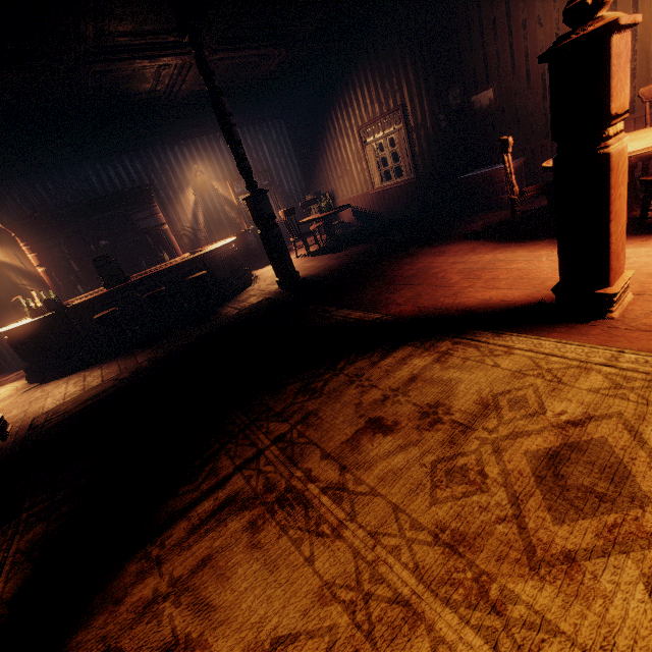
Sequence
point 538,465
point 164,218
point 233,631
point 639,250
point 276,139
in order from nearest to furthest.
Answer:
1. point 233,631
2. point 538,465
3. point 639,250
4. point 164,218
5. point 276,139

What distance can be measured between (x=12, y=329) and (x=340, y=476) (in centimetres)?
670

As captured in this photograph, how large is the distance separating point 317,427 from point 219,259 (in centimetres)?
607

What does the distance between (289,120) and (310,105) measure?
1.20 metres

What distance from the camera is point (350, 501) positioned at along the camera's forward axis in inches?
61.4

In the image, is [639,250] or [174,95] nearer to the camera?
[639,250]

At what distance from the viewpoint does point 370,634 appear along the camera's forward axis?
109cm

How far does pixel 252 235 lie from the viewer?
916 cm

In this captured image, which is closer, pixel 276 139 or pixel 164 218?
pixel 164 218

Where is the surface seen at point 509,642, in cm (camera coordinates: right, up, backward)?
(55, -94, -97)

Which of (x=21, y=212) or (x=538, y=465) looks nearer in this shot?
(x=538, y=465)

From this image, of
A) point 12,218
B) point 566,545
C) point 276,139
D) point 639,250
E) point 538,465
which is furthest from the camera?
point 276,139

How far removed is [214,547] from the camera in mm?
1573

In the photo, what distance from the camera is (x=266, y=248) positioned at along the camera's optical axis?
570cm

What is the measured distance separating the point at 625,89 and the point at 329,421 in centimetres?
256

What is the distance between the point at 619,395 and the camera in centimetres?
161

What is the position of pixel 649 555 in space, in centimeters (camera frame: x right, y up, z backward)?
(104, -74, -104)

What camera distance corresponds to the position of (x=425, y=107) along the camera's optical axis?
23.0 feet

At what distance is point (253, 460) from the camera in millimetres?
2031

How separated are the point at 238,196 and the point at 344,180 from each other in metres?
3.31

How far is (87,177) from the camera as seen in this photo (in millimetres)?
7945

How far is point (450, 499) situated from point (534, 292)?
218 centimetres

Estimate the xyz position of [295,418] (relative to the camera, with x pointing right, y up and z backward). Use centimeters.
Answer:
(-21, -64, -228)
